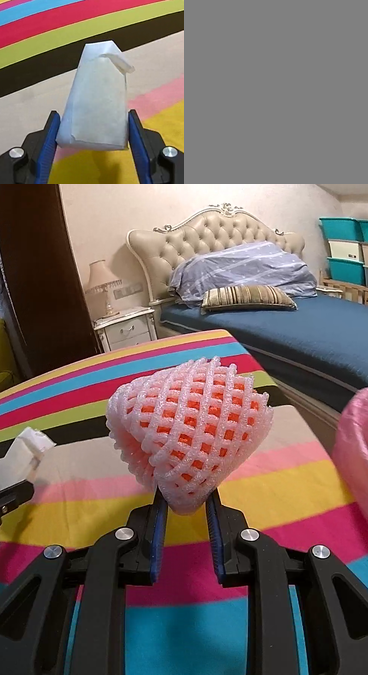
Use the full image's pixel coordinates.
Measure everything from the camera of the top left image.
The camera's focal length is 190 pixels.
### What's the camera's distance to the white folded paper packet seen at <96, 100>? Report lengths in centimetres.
10.6 centimetres

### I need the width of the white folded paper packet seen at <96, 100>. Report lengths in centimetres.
3.4 centimetres

